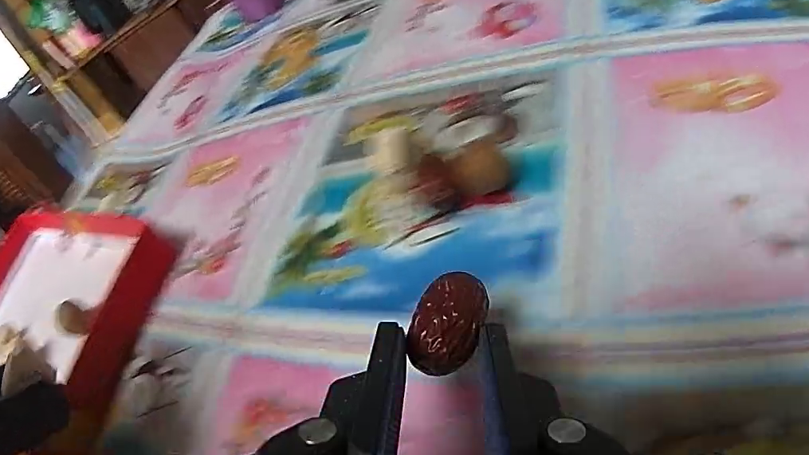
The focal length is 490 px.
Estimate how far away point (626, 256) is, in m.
0.146
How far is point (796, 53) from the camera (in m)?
0.167
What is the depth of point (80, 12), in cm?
125.1
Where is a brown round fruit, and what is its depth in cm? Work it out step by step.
Position in the image: (448, 319)
Edges: (429, 374), (464, 272)
Size in pixels = sqrt((464 - 429)^2 + (374 - 272)^2) = 108 px
Physical size ≈ 2.8 cm
Distance = focal length * physical size / size in pixels = 490 * 2.8 / 108 = 12.7 cm
